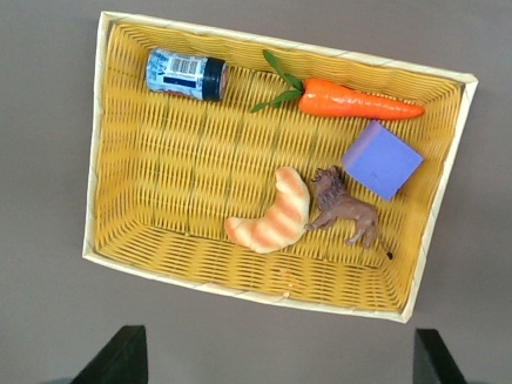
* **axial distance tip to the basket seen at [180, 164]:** 39.7 centimeters
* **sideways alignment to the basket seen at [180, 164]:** 15.0 centimeters left
